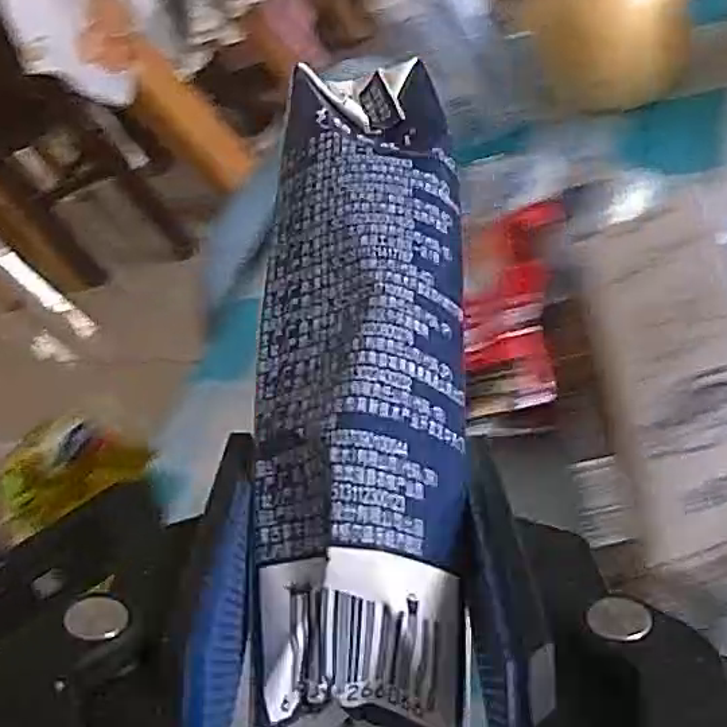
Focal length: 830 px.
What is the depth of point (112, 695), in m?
0.067
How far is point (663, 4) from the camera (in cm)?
35.3
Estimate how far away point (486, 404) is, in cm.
28.2
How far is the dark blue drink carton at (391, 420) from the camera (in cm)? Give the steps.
True size ≈ 3.0 cm
Opposite edges: (255, 420), (466, 420)
Size in the image = 466 − 255 = 211 px
Distance from the camera = focal length × true size ÷ size in the image = 830 × 3.0 ÷ 211 = 11.8 cm
